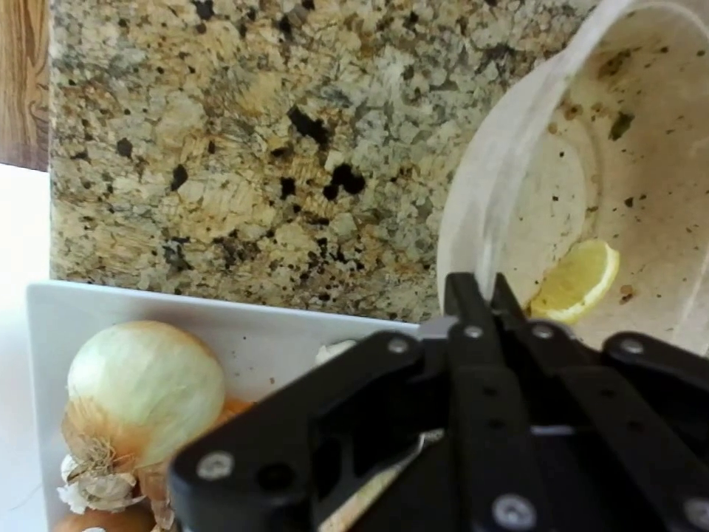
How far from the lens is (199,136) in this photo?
0.342m

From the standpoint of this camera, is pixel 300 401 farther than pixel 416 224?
No

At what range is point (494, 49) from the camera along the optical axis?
0.325 metres

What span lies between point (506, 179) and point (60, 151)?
0.984 feet

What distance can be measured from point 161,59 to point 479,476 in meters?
0.321

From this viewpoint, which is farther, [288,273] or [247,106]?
[288,273]

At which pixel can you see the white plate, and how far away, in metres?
(281, 340), 0.383 metres

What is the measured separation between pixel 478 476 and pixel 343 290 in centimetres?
31.4

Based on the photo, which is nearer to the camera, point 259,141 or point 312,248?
point 259,141

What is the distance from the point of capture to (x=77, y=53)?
32.3cm

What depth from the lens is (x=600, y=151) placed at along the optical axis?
0.266m

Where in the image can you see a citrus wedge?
(577,281)

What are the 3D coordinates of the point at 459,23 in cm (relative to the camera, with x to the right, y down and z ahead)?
(6.3, -14.4, 31.9)

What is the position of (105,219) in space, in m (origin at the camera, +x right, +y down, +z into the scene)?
(-0.162, -0.031, 0.362)

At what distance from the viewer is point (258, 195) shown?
0.358 m

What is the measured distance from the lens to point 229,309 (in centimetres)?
35.8

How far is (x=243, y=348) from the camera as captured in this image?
0.387 meters

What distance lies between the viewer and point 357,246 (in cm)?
37.3

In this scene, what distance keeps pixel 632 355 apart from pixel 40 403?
1.265 feet
